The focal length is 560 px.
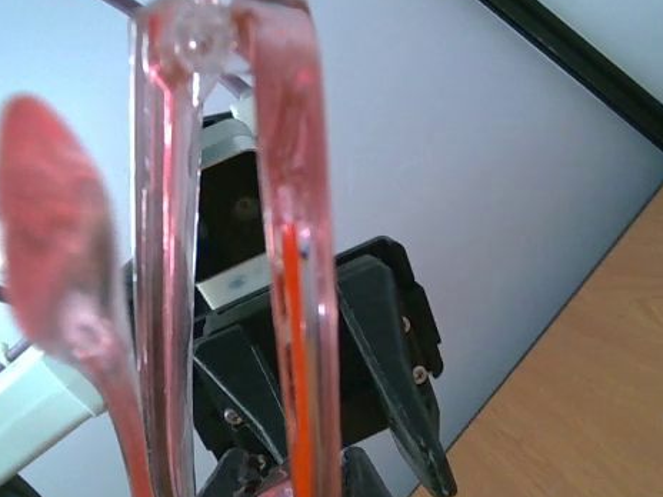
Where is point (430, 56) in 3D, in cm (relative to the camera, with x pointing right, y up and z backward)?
(11.9, 23.3, -70.4)

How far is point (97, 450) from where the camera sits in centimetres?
70.2

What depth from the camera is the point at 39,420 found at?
0.32 m

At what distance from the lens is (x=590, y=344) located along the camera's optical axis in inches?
23.08

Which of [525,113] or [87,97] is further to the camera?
[525,113]

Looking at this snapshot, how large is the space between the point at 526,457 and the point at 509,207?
31.7 centimetres

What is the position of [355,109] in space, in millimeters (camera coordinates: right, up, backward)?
(28, 170, -701)

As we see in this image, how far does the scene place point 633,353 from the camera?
1.736 ft

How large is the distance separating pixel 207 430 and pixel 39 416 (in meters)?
0.16

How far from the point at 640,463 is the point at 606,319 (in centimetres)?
18.2

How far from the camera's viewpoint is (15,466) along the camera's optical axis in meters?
0.33

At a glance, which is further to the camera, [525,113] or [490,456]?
[525,113]

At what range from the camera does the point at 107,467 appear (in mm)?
707

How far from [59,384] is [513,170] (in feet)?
1.97

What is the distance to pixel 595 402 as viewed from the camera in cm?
52.6

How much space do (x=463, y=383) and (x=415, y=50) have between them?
43.0 cm

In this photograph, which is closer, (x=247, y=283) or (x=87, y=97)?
(x=247, y=283)

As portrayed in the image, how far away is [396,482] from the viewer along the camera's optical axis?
2.455ft

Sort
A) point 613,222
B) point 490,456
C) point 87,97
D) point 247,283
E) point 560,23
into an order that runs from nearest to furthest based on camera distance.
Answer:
point 247,283, point 490,456, point 87,97, point 560,23, point 613,222

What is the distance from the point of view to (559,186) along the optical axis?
73.9 centimetres

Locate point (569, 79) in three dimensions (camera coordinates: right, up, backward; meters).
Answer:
(0.292, 0.208, -0.725)

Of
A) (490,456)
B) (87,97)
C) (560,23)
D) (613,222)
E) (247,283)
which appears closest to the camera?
(247,283)

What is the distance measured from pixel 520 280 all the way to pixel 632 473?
0.33 m
